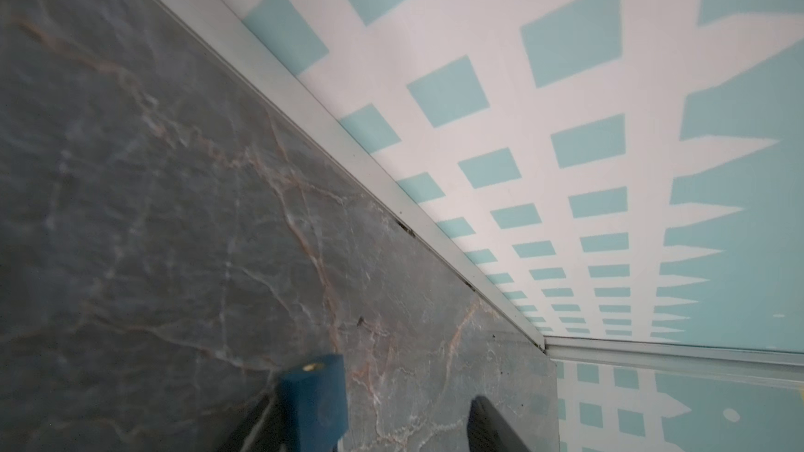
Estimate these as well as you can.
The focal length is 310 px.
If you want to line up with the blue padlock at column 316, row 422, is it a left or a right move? Confirmed: left.
